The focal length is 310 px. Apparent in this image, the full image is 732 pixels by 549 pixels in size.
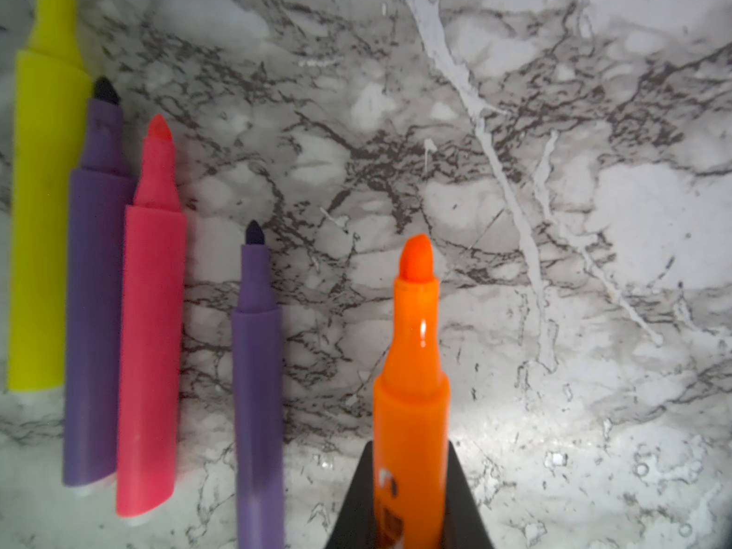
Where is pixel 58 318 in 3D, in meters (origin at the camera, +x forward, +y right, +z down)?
(0.110, -0.094, 0.013)

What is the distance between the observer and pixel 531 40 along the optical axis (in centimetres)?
9.4

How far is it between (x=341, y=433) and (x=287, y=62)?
11.9 centimetres

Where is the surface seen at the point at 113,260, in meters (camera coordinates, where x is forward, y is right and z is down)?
(0.106, -0.076, -0.004)

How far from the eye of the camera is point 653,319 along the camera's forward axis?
0.321 feet

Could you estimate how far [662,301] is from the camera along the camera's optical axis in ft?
0.32

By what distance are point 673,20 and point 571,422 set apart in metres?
0.13

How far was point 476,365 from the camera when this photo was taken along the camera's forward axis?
107mm

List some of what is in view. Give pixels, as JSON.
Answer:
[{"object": "orange pen", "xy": [410, 370]}]

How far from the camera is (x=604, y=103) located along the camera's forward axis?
0.09 m

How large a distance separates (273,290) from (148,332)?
0.04m

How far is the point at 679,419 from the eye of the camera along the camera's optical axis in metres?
0.10

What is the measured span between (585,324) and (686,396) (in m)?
0.05

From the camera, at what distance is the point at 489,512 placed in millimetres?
112

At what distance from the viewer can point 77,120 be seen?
0.10 metres
